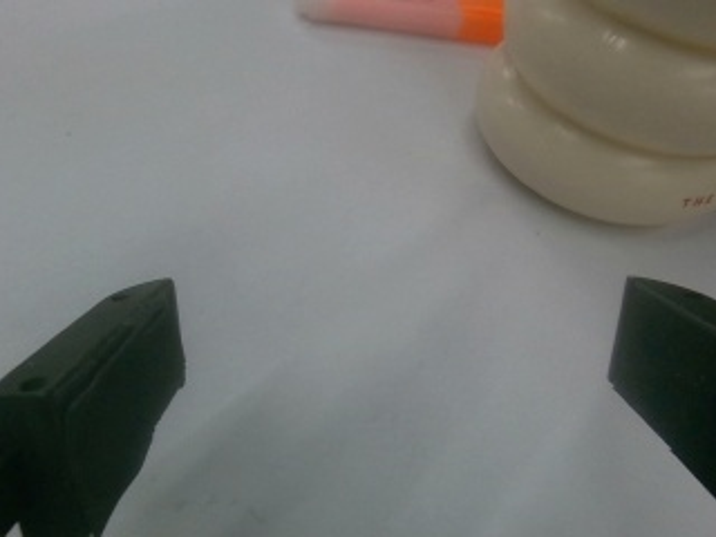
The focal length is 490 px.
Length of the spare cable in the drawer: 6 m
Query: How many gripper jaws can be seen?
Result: Two
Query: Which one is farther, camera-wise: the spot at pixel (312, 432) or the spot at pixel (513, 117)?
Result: spot at pixel (513, 117)
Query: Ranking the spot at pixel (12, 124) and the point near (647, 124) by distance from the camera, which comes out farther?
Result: spot at pixel (12, 124)
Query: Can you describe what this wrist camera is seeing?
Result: Two dark gripper jaws reach in from the lower left and right over a plain, pale surface. At the upper right is a glossy cream object with rounded, ring-like tiers, and beside it at the top edge lies a pink and orange stick-shaped item. Nothing is held between the jaws.
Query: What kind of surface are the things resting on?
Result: A plain, whitish-grey surface
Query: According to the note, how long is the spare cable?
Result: The spare cable is 6 m long.
